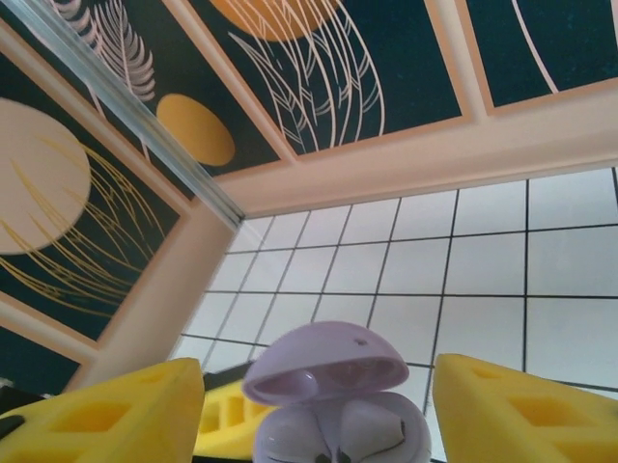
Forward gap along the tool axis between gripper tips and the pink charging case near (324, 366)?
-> 0.5 centimetres.
